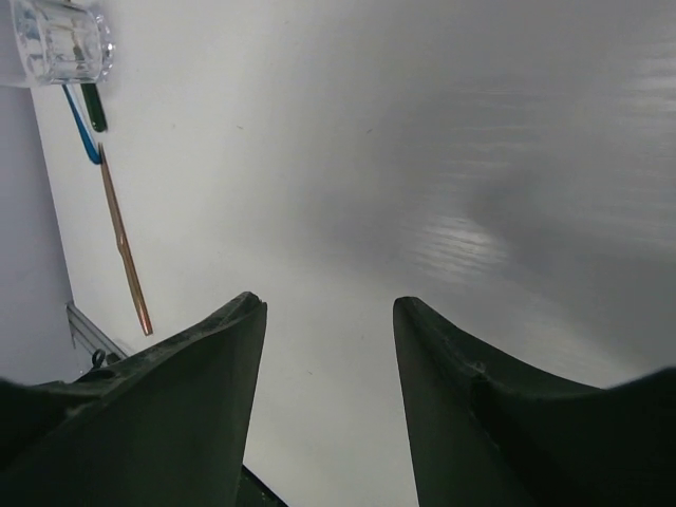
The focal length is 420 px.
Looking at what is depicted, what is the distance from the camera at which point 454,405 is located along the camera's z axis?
0.253ft

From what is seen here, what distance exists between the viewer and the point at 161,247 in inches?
15.61

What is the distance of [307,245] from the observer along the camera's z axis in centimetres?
25.0

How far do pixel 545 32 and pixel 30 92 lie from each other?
28.15 inches

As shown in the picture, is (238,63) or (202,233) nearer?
(238,63)

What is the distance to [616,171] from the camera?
5.37 inches

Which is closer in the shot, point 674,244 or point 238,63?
point 674,244

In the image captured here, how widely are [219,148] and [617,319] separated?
252mm

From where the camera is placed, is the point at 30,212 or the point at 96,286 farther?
the point at 30,212

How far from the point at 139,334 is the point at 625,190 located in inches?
19.71

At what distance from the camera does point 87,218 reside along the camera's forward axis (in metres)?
0.53

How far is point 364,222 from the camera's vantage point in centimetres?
21.5

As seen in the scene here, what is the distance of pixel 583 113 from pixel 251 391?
0.471 feet

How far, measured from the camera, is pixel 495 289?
0.17m

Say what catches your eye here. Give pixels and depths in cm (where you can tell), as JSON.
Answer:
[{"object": "glass", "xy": [58, 42]}, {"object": "copper utensil", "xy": [125, 248], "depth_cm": 45.5}]

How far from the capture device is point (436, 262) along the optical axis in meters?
0.19

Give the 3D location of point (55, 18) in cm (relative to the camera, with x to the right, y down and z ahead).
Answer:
(-23.8, -19.7, 34.8)

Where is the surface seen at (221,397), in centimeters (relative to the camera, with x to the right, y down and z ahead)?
(-2.6, 3.4, 9.6)
